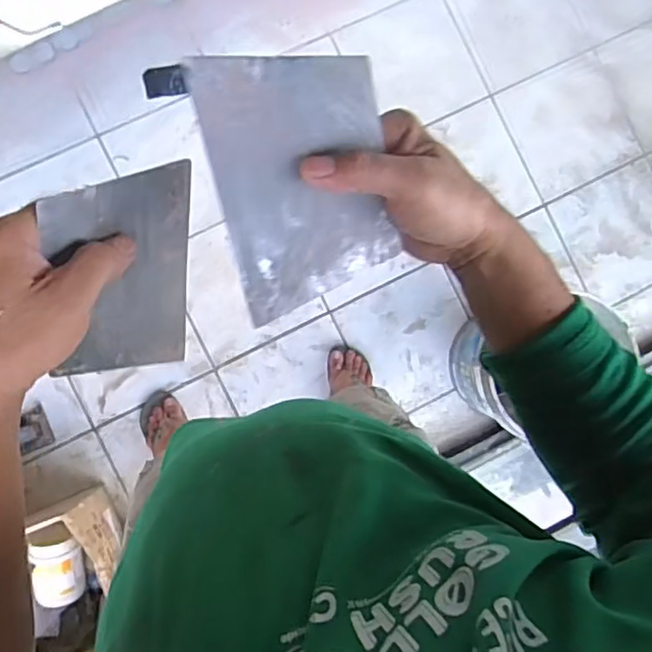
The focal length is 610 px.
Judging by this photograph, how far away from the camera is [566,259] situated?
1.523 m

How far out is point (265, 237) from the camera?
34.3 centimetres

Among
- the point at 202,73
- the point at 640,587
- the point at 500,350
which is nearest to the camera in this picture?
the point at 640,587

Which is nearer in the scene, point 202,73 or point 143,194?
point 202,73

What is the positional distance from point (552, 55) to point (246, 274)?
4.965 ft

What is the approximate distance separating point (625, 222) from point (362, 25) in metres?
0.829

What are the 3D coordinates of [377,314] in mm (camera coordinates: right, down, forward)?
(124, -28, 1474)

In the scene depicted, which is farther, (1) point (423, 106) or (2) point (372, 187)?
(1) point (423, 106)

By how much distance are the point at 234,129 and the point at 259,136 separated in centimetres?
1.4

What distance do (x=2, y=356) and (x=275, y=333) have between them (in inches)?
44.08

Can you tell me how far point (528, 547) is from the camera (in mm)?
280

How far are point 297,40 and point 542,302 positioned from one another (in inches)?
52.49

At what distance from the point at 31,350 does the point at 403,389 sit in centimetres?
121.6

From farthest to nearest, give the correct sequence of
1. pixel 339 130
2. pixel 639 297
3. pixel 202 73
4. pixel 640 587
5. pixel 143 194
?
1. pixel 639 297
2. pixel 143 194
3. pixel 339 130
4. pixel 202 73
5. pixel 640 587

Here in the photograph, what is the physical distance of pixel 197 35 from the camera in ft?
4.910

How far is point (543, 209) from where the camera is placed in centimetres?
151.8

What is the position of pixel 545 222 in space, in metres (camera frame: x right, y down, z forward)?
(0.539, -0.253, 1.508)

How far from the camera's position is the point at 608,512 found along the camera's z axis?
1.255 ft

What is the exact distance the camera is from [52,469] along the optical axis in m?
1.438

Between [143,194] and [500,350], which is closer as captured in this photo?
[143,194]

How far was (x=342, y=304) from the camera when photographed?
146.8cm

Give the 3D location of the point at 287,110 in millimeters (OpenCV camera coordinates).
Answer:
(-20, -114, 325)

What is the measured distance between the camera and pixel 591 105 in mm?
1542
